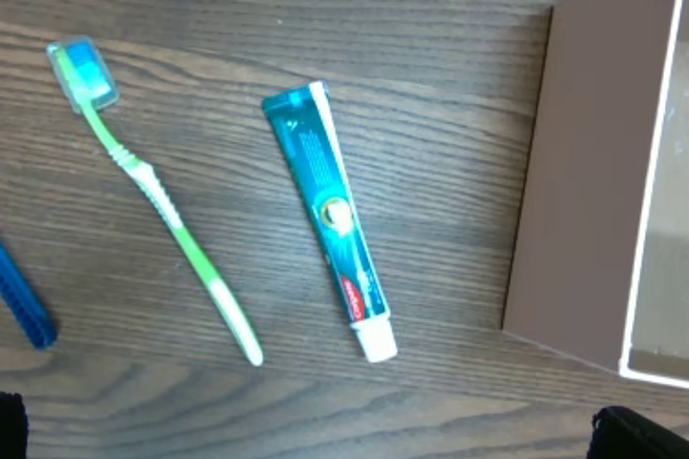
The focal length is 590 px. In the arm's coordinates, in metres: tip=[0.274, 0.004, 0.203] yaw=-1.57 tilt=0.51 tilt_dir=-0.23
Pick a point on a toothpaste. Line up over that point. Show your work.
Toothpaste: pixel (330, 217)
Spot straight below the gripper: (248, 300)
Error right in the picture ≈ 0.040 m
Error up in the picture ≈ 0.043 m
Picture right, in the arm's axes = (cos(yaw), sin(yaw)) = (cos(-1.57), sin(-1.57)) = (0.001, -1.000)
Picture up, in the arm's axes = (-sin(yaw), cos(yaw)) = (1.000, 0.001)
Move = error right × picture right + error up × picture up = 0.040 × (0.001, -1.000) + 0.043 × (1.000, 0.001) = (0.043, -0.040) m
Goal = tip + move = (0.274, 0.004) + (0.043, -0.040) = (0.317, -0.036) m
Distance to move = √(0.043² + (-0.040)²) = 0.059 m
Already lined up (within 0.02 m)? 0.059 ≥ 0.02, so no
